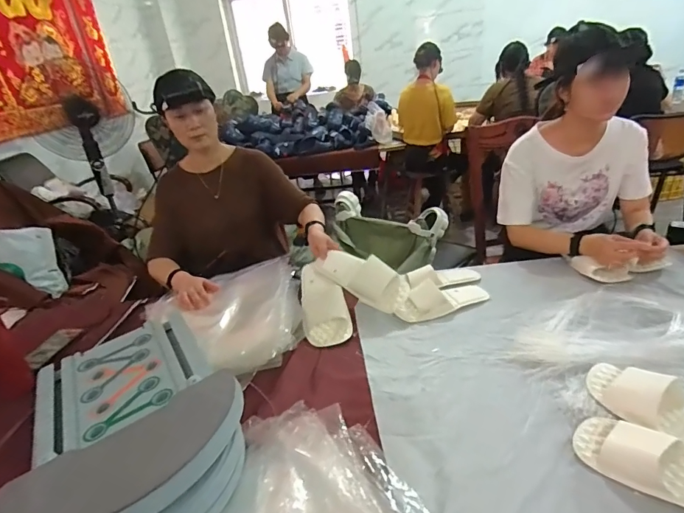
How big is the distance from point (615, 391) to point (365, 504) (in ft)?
1.429

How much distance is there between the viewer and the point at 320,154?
8.971ft

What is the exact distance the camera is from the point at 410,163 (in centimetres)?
254.0

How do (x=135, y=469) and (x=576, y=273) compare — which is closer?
(x=135, y=469)

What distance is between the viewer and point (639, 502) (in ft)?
1.670

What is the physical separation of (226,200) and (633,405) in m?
1.142

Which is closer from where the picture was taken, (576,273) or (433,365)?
(433,365)

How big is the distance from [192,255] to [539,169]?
41.49 inches

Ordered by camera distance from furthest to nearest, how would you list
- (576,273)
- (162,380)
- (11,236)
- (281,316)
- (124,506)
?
(11,236), (576,273), (281,316), (162,380), (124,506)

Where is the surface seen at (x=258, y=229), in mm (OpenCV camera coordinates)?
(-277, -90, 1374)

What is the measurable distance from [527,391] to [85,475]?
2.221 feet

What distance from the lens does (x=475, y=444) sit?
64.1cm

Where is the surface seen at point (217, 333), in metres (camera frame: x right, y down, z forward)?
(-0.279, 0.173, 0.929)

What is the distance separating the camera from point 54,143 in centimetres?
235.9

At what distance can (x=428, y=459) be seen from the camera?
0.630 meters

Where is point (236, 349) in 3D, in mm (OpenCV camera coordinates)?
(-216, 192, 854)

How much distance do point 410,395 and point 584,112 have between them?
0.815 meters

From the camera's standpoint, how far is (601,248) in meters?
0.942

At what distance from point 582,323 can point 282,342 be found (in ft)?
1.980

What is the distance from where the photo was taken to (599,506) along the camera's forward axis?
1.699 feet

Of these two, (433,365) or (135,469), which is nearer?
(135,469)

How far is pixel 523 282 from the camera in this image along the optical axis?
3.276 ft

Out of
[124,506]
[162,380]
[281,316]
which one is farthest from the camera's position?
[281,316]
